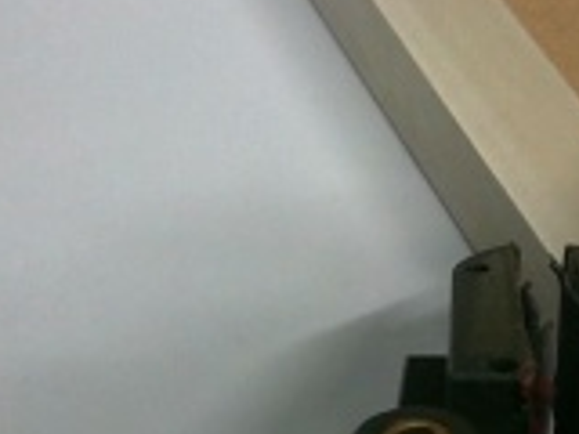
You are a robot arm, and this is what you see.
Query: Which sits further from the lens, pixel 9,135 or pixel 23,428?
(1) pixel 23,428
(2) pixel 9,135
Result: (2) pixel 9,135
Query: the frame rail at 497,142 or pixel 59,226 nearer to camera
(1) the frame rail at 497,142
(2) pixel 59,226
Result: (1) the frame rail at 497,142
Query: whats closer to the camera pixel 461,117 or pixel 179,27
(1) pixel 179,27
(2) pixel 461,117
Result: (2) pixel 461,117
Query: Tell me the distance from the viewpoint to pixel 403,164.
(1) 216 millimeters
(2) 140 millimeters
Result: (2) 140 millimeters
